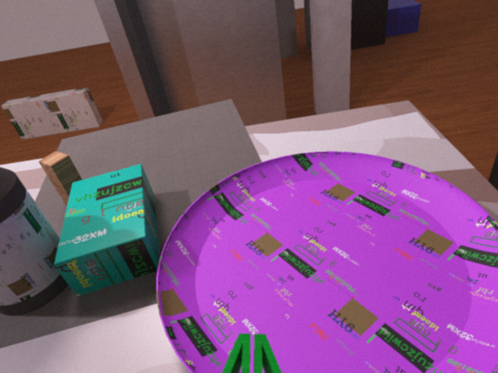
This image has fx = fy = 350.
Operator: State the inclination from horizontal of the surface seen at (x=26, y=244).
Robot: About 90°
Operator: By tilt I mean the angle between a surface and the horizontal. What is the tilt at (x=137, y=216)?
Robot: About 0°
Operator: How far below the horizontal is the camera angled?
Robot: About 37°
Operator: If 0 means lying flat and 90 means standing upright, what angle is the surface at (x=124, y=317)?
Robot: About 1°
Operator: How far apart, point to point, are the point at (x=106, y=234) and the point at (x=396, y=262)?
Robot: About 9.1 in
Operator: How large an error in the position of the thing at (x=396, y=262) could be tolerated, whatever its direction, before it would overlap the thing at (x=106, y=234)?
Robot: About 0.3 in
